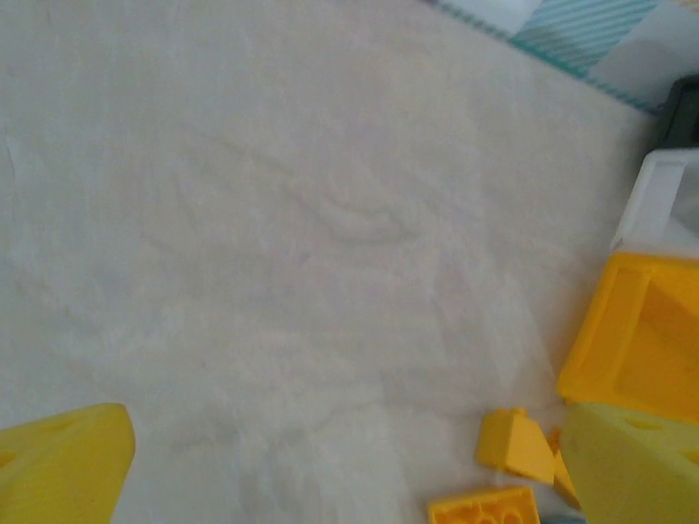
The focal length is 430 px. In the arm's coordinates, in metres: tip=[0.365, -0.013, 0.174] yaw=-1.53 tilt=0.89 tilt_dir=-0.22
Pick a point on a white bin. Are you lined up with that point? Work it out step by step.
White bin: pixel (661, 201)
Where the gripper would land if lowered straight down: (255, 435)
Offset right in the image: about 0.290 m
Offset up in the image: about 0.165 m
Image right, in the arm's axes = (cos(yaw), sin(yaw)) = (cos(-1.53), sin(-1.53)) = (0.041, -0.999)
Image up, in the arm's axes = (-sin(yaw), cos(yaw)) = (0.999, 0.041)
Move = offset right * image right + offset up * image up = 0.290 * (0.041, -0.999) + 0.165 * (0.999, 0.041) = (0.177, -0.283) m
New position = tip + move = (0.365, -0.013) + (0.177, -0.283) = (0.542, -0.296) m
Distance to move = sqrt(0.177^2 + (-0.283)^2) = 0.334 m
Lined up (within 0.02 m)? 0.334 >= 0.02, so no
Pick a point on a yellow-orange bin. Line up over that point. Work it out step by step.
Yellow-orange bin: pixel (646, 338)
Where the gripper would land if lowered straight down: (255, 435)
Offset right in the image: about 0.289 m
Offset up in the image: about 0.067 m
Image right, in the arm's axes = (cos(yaw), sin(yaw)) = (cos(-1.53), sin(-1.53)) = (0.041, -0.999)
Image up, in the arm's axes = (-sin(yaw), cos(yaw)) = (0.999, 0.041)
Move = offset right * image right + offset up * image up = 0.289 * (0.041, -0.999) + 0.067 * (0.999, 0.041) = (0.079, -0.286) m
New position = tip + move = (0.365, -0.013) + (0.079, -0.286) = (0.444, -0.299) m
Distance to move = sqrt(0.079^2 + (-0.286)^2) = 0.297 m
Lined up before moving (within 0.02 m)? 0.297 >= 0.02, so no
